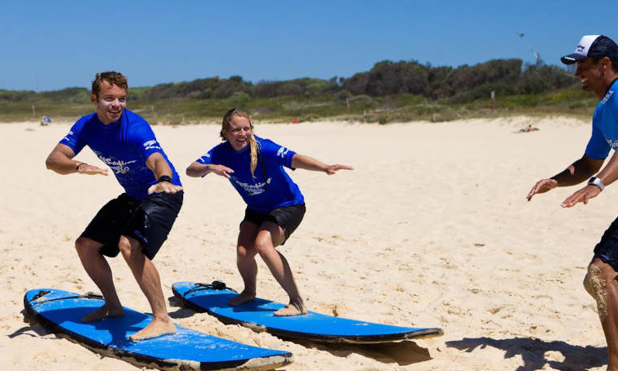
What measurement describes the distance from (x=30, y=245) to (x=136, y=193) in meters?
3.59

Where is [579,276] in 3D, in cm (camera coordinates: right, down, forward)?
(264, 89, 638)

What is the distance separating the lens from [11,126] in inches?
1510

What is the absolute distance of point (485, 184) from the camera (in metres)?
11.6

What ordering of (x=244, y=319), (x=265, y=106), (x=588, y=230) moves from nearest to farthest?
1. (x=244, y=319)
2. (x=588, y=230)
3. (x=265, y=106)

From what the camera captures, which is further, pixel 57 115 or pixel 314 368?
pixel 57 115

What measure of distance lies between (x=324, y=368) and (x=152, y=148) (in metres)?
1.82

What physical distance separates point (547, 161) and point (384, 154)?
416 centimetres

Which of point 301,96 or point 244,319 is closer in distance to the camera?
point 244,319

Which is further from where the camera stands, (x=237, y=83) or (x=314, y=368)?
(x=237, y=83)

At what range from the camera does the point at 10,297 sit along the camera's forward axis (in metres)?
5.74

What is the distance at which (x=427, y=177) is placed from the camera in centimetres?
1264

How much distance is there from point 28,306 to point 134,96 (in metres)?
71.5

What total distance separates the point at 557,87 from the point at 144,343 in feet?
122

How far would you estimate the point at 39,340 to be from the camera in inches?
176

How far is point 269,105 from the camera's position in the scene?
147 feet

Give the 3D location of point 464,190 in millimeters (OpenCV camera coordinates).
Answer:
(2654, 91, 11191)

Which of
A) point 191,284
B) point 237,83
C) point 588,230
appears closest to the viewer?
point 191,284

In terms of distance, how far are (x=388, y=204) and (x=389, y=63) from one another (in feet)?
137

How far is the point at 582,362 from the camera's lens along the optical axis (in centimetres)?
418

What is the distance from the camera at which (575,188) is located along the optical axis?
11.4 m

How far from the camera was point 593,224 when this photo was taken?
8.60 meters

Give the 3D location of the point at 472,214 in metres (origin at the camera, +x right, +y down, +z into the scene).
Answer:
(2.37, 0.42, 9.47)
